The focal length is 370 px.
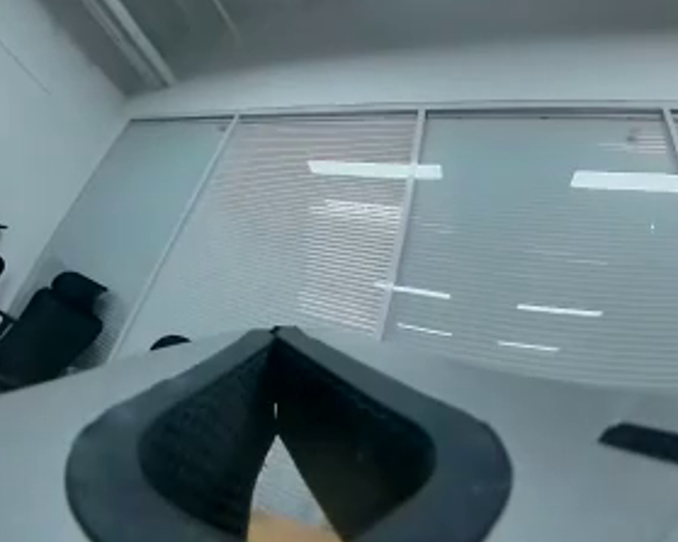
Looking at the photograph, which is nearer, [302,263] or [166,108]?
[302,263]

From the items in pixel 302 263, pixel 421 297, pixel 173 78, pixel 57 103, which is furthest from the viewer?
pixel 173 78

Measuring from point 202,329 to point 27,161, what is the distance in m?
1.75

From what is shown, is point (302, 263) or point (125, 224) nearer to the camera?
point (302, 263)

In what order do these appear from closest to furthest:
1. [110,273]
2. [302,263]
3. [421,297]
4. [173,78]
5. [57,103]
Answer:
1. [421,297]
2. [302,263]
3. [110,273]
4. [57,103]
5. [173,78]

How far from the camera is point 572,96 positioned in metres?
1.37

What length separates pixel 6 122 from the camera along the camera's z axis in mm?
1611

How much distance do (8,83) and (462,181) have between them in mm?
2697

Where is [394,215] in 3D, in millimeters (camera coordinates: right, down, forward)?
(219, -209, 1440)

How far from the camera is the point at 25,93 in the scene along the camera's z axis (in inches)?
65.56

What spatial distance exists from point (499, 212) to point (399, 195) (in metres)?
0.38

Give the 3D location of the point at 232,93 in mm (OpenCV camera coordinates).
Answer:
(-656, -1090, 2035)

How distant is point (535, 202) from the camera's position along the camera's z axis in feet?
4.22

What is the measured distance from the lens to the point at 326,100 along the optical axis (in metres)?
1.77

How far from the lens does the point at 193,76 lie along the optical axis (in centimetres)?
225.8

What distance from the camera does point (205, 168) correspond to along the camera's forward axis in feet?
6.04

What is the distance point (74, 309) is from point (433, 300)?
157.1 cm

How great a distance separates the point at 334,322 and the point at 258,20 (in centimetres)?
237.8

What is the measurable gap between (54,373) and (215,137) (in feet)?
4.82

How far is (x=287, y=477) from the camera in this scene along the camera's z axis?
46.99 inches

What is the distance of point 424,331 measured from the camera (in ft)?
4.13

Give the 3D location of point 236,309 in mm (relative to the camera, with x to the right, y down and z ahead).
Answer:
(-398, 166, 1474)

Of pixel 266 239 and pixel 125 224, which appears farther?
pixel 125 224
